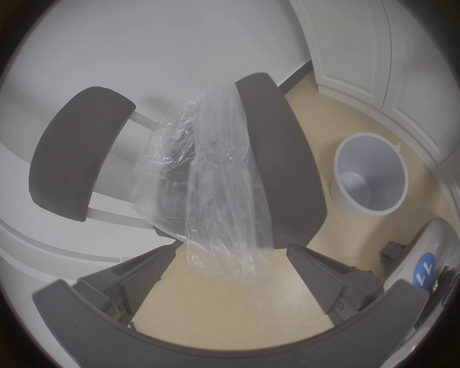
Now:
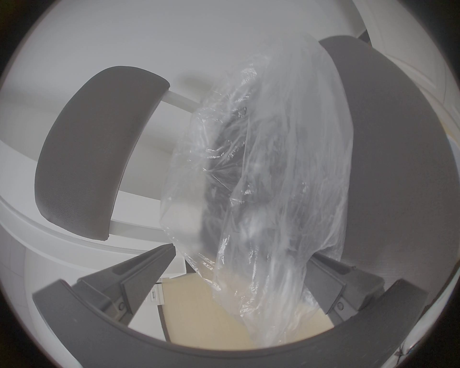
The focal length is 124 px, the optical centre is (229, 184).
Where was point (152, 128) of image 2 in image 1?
[118, 139]
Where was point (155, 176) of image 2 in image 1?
[119, 181]
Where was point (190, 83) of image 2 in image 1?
[152, 103]
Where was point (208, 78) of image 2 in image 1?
[168, 100]
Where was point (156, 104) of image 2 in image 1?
[124, 122]
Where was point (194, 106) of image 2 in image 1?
[153, 125]
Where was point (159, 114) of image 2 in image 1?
[125, 127]
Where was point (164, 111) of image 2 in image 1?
[129, 125]
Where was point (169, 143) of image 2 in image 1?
[132, 153]
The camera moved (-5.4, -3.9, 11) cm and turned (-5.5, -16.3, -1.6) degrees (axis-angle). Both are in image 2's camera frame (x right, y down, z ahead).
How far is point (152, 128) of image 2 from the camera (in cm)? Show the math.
In image 1: (118, 139)
Lens distortion: too large to triangulate
Depth by eye: about 44.5 cm
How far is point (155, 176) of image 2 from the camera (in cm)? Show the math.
In image 1: (119, 181)
Lens distortion: too large to triangulate
Depth by eye: about 41.9 cm
